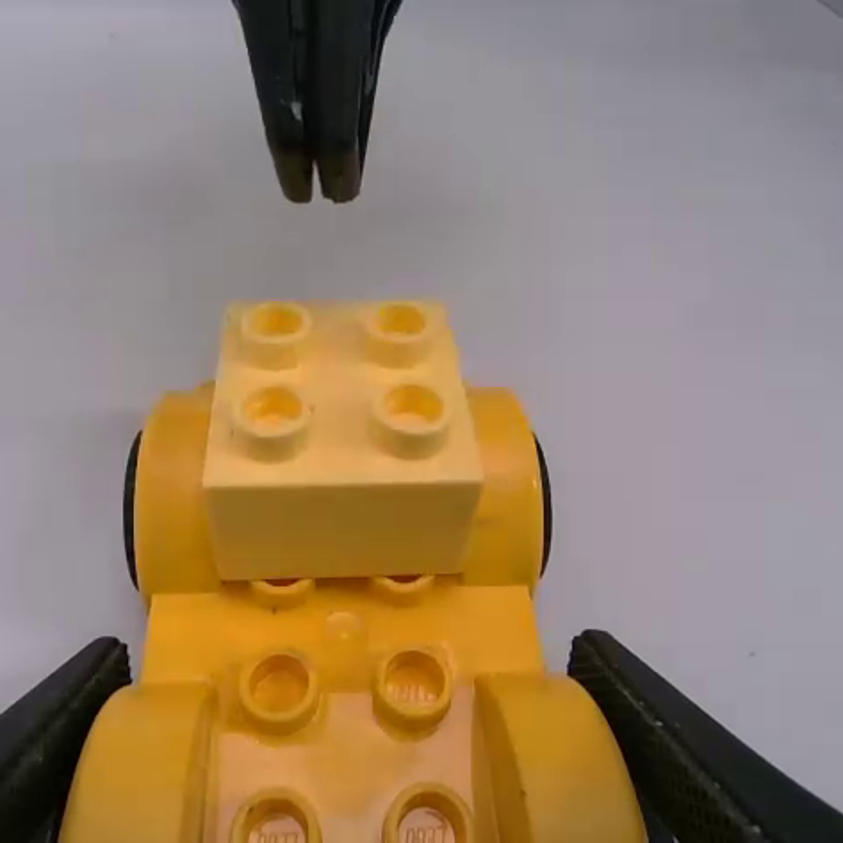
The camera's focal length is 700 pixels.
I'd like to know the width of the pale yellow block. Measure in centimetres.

Close to 3.3 cm.

